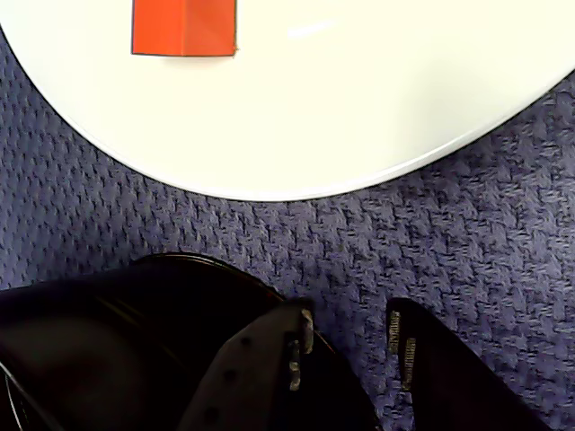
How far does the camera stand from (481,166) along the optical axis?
0.12 metres

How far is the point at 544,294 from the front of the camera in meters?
0.12

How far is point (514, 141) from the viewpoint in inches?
4.61

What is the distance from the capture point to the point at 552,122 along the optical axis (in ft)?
0.36

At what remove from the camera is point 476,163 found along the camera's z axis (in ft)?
0.41

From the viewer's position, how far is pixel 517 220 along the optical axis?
12.2 centimetres

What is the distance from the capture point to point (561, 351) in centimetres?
12.3
